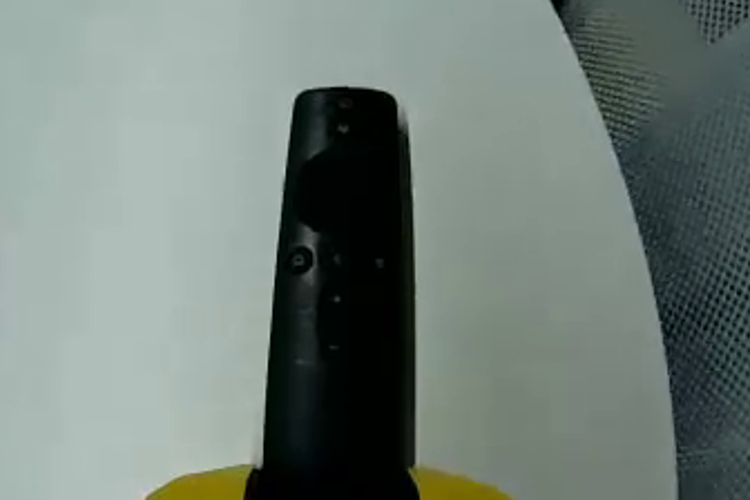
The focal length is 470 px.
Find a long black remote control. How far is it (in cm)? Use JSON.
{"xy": [329, 492], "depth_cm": 10.4}
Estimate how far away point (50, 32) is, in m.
0.199
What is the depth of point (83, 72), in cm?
18.4
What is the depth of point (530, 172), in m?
0.163
